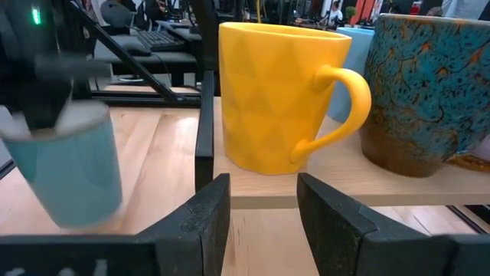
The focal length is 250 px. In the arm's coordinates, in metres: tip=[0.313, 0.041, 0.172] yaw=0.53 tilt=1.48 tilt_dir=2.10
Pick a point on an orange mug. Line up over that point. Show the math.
Orange mug: at (269, 100)
Where the gripper would land: below the picture
Gap right in the picture ~ 0.003 m
Gap up in the picture ~ 0.059 m
Picture right, in the arm's axes = (cos(yaw), sin(yaw)) = (cos(0.53), sin(0.53)) = (0.863, 0.506)
Picture up, in the arm's axes = (-sin(yaw), cos(yaw)) = (-0.506, 0.863)
Move = gap right * picture right + gap up * picture up = 0.003 * (0.863, 0.506) + 0.059 * (-0.506, 0.863) = (-0.027, 0.052) m
Goal = tip + move = (0.313, 0.041) + (-0.027, 0.052) = (0.286, 0.093) m
Length of the move = sqrt((-0.027)**2 + 0.052**2) = 0.059 m
Lined up already (within 0.02 m)? 0.059 >= 0.02, so no
